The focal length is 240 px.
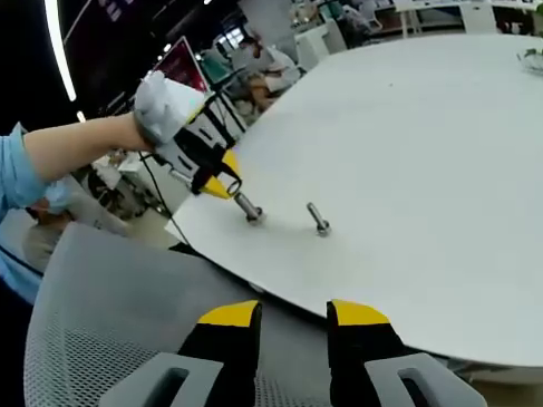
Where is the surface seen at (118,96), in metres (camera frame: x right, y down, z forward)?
(-3.411, -2.321, 4.008)

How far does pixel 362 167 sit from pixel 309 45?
353.0 centimetres

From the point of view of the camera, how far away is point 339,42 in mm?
3315

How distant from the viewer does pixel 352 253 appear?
0.286 meters

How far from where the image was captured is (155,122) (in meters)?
0.235

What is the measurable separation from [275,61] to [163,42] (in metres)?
3.011

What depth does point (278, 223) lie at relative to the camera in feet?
1.318

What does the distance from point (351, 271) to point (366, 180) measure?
0.161m

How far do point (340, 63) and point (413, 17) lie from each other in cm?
410.0

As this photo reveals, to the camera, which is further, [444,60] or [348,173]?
[444,60]

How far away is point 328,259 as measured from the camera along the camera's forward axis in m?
0.301

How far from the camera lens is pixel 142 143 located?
0.904 ft

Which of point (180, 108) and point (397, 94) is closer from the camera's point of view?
point (180, 108)

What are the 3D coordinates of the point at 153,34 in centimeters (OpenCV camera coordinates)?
(-238.1, -328.9, 329.8)

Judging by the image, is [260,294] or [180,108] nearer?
[180,108]

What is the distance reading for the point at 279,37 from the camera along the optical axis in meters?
3.934

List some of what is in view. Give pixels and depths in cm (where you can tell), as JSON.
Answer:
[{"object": "grey mesh chair", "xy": [120, 342]}, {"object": "white oval table", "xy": [446, 176], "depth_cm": 27.2}]

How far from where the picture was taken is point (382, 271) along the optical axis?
24.6cm
